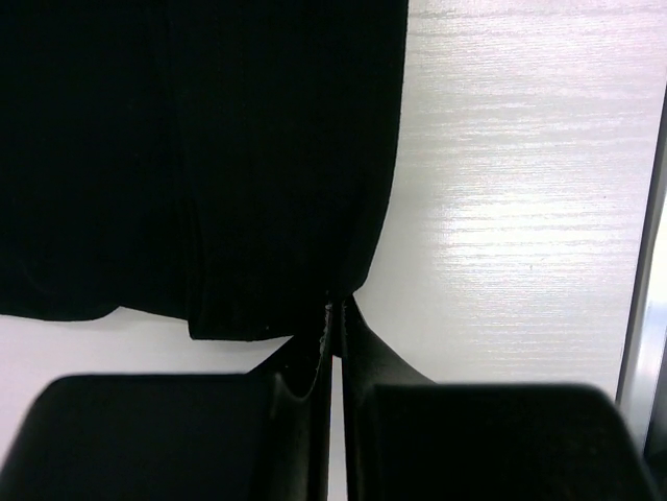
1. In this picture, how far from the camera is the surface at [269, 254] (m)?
approx. 0.152 m
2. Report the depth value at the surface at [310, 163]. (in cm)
approx. 14.3 cm
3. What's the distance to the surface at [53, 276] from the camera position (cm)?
approx. 16.4 cm
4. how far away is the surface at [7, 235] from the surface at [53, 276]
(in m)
approx. 0.023 m
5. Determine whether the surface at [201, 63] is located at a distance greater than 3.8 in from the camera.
yes
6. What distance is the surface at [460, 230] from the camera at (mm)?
approx. 147 mm
